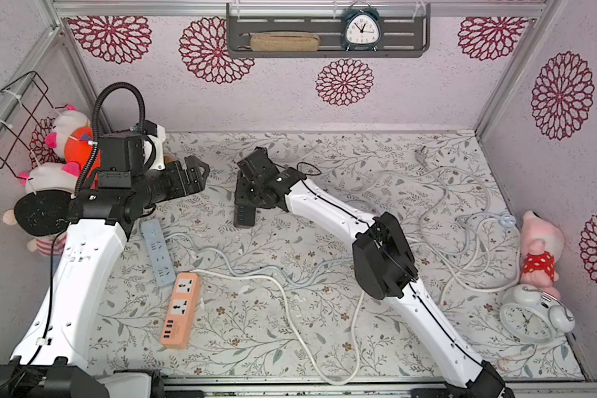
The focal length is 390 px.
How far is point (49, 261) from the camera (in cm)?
47.1
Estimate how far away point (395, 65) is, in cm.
111.4
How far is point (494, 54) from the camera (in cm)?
107.5
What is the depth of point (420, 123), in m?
1.27
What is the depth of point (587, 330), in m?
0.86
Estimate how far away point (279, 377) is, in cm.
80.5
